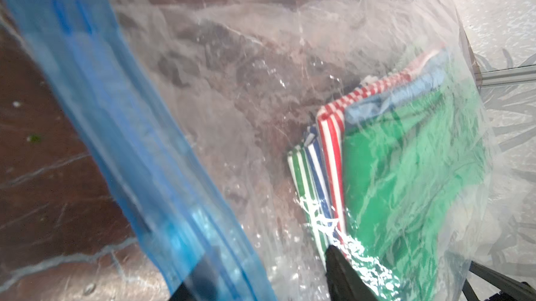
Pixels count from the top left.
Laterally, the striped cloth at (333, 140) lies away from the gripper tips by 4.7 cm to the right.
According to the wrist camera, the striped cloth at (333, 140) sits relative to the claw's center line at 2.1 cm up.
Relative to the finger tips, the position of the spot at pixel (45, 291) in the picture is lower.
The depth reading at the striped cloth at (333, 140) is 15.2 cm.
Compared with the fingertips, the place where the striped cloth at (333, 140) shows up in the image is higher.
